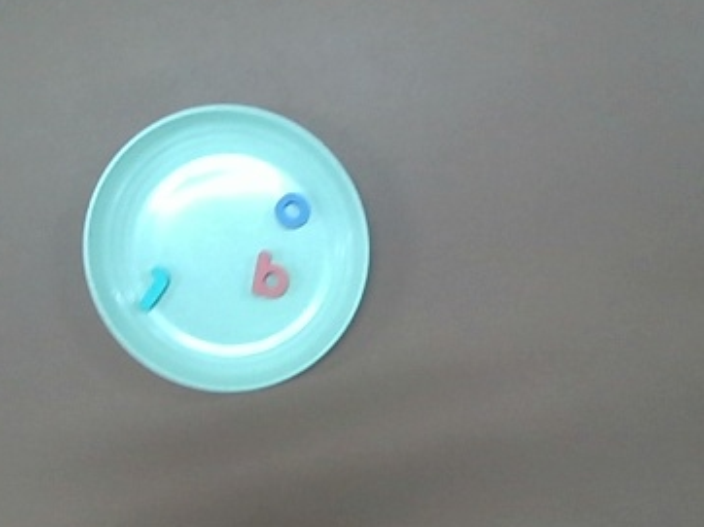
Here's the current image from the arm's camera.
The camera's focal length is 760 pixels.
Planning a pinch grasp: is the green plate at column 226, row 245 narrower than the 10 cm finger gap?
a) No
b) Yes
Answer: a
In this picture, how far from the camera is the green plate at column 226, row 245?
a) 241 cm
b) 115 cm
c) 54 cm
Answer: c
